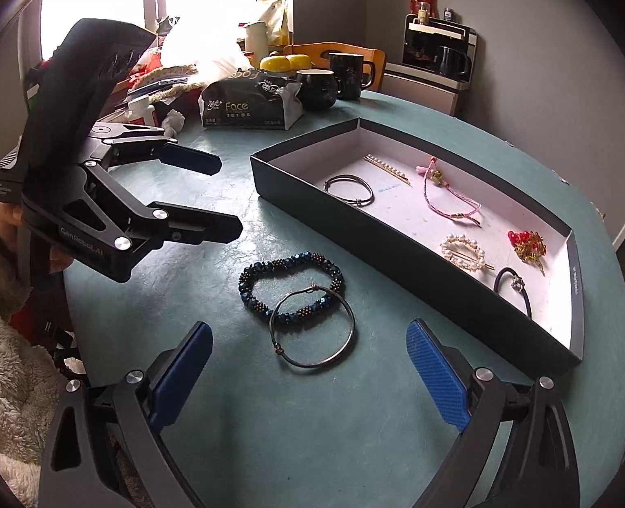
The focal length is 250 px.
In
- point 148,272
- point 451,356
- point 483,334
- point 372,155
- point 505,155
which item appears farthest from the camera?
point 505,155

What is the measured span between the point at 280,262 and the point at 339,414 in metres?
0.103

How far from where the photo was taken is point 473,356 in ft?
0.411

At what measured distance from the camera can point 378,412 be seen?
0.353ft

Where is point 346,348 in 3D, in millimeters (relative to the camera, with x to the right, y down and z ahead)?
(19, 53, 133)

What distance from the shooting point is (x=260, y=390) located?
115 mm

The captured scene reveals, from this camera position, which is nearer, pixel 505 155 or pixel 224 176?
pixel 224 176

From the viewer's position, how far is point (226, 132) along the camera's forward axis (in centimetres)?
35.3

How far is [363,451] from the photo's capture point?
94mm

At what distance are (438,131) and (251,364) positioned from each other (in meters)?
0.483

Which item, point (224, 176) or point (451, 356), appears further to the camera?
point (224, 176)

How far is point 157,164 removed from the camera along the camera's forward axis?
29.0 centimetres

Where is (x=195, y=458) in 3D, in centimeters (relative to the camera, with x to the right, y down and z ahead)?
(-5.9, 10.4, 8.5)

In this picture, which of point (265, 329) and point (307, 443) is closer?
point (307, 443)

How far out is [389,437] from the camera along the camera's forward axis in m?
0.098

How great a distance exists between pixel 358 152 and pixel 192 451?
32.9 cm

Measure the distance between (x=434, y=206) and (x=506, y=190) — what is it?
0.092 metres

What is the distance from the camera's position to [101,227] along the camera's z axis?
7.6 cm

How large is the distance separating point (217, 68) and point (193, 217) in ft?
1.383

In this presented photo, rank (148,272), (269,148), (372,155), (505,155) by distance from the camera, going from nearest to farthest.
(148,272) → (269,148) → (372,155) → (505,155)

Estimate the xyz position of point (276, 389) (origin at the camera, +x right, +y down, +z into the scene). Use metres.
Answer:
(-0.019, 0.071, 0.116)

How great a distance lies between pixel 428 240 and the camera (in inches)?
7.42

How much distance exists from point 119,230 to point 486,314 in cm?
18.9
